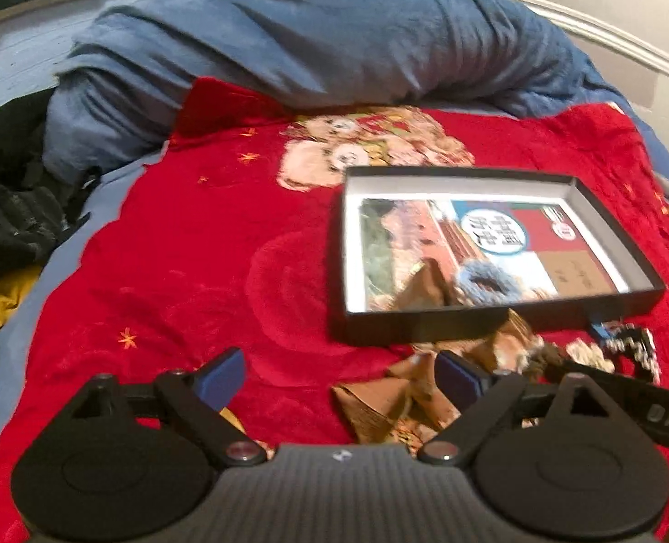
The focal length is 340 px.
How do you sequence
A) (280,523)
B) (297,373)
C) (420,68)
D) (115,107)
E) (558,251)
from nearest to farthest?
(280,523), (297,373), (558,251), (115,107), (420,68)

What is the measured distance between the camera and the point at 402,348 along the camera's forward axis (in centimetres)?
25.1

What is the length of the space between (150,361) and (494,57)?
30.64 inches

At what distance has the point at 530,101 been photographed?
2.069 feet

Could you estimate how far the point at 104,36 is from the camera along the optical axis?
1.245 feet

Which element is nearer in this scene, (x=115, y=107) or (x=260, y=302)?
(x=260, y=302)

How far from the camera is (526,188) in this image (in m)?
0.381

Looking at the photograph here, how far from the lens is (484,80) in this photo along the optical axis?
622mm

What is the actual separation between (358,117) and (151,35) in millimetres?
414

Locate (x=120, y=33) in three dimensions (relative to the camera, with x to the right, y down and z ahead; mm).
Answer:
(-372, -407, 387)

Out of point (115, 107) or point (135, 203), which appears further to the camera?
point (115, 107)

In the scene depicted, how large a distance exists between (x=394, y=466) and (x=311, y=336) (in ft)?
0.675

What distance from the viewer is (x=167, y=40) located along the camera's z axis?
1.372 ft

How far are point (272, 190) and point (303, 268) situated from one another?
0.497 ft

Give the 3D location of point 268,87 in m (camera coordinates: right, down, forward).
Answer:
(-0.118, -0.321, 0.527)

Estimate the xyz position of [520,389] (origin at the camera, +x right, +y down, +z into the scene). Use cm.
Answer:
(5.1, 3.3, 8.0)

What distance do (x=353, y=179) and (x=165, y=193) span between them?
0.833 ft

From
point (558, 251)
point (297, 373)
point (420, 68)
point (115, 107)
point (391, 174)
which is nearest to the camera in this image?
point (297, 373)

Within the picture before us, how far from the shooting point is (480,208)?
370mm

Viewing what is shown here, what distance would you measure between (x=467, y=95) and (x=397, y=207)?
0.504m

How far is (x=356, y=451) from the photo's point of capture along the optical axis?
61 millimetres

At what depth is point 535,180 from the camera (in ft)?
1.239
